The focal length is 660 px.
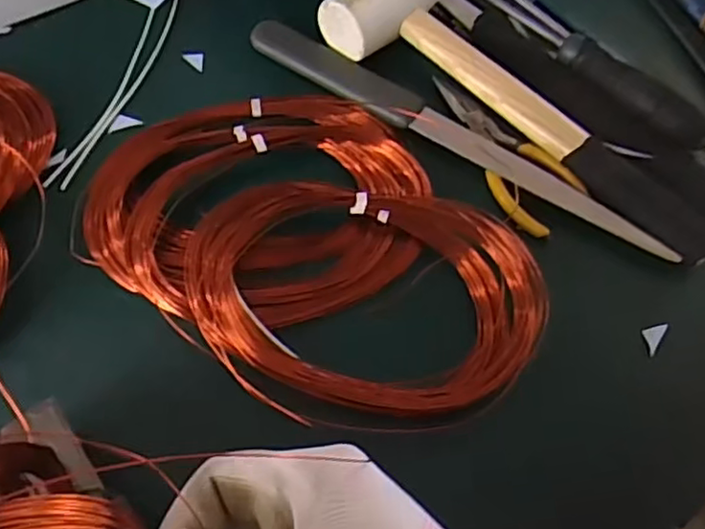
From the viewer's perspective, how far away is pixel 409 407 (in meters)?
0.317

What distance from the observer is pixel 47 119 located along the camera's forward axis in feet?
1.289

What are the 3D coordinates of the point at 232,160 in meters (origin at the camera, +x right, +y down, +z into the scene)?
(-0.068, -0.058, 0.373)

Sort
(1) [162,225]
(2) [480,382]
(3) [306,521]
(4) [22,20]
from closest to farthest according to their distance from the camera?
1. (3) [306,521]
2. (2) [480,382]
3. (1) [162,225]
4. (4) [22,20]

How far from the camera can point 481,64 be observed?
390 millimetres

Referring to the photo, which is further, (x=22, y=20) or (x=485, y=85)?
(x=22, y=20)

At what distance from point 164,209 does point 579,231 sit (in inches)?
8.85

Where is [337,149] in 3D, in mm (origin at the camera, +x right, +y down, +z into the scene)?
(-8, -65, 376)

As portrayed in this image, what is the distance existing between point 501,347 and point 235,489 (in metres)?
0.155

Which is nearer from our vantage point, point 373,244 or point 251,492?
point 251,492

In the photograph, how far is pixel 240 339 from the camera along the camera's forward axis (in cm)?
32.5

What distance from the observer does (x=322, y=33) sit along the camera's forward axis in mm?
414

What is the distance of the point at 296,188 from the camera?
0.349m

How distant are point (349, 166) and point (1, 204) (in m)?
0.192

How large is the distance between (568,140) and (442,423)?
172 mm

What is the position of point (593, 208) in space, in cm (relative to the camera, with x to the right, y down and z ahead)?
(13.1, -3.1, 36.2)

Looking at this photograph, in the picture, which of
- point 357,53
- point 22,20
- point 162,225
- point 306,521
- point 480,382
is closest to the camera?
point 306,521

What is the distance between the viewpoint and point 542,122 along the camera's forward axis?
37.2 cm

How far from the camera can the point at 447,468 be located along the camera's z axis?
0.377 m

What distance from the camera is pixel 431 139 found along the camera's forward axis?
0.387 m

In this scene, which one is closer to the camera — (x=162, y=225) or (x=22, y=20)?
(x=162, y=225)

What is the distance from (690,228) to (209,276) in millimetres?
253

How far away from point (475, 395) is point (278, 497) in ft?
0.403
